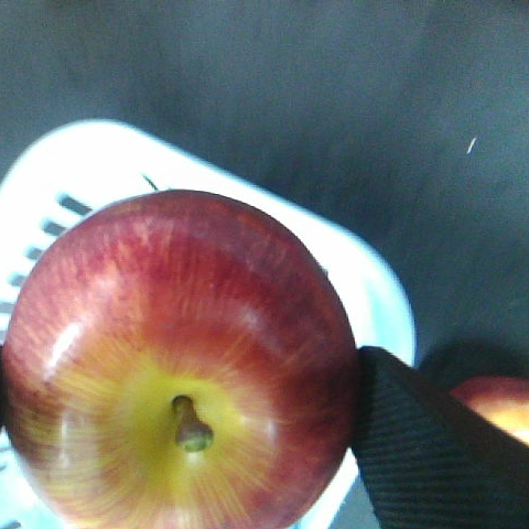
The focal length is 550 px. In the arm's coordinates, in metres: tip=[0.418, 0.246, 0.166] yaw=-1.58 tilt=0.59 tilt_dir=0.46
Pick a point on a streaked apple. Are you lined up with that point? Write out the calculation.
Streaked apple: pixel (180, 360)
Where the gripper would land: (184, 383)
Gap right in the image ≈ 0.005 m
Gap up in the image ≈ 0.006 m
Image right, in the arm's axes = (cos(yaw), sin(yaw)) = (cos(-1.58), sin(-1.58)) = (-0.009, -1.000)
Image up, in the arm's axes = (-sin(yaw), cos(yaw)) = (1.000, -0.009)
Move = gap right × image right + gap up × image up = 0.005 × (-0.009, -1.000) + 0.006 × (1.000, -0.009) = (0.006, -0.005) m
Goal = tip + move = (0.418, 0.246) + (0.006, -0.005) = (0.424, 0.241) m
Length of the move = √(0.006² + (-0.005)²) = 0.008 m
Lined up (within 0.02 m)? 0.008 < 0.02, so yes
